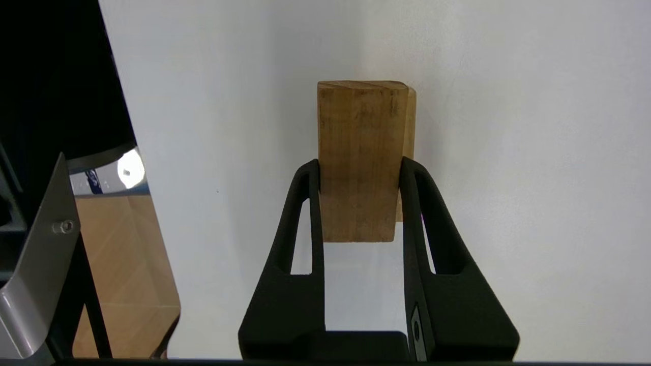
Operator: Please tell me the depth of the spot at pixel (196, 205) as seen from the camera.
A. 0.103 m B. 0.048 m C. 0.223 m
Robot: C
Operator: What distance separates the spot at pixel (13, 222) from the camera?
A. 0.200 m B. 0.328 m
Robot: A
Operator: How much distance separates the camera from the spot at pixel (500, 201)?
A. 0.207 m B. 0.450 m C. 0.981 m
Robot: A
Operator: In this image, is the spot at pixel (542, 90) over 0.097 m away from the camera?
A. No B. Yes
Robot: B
